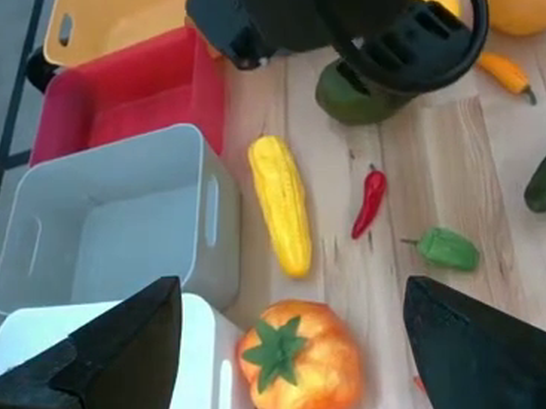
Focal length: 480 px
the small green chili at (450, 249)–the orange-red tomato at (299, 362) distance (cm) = 12.4
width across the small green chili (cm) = 2.6
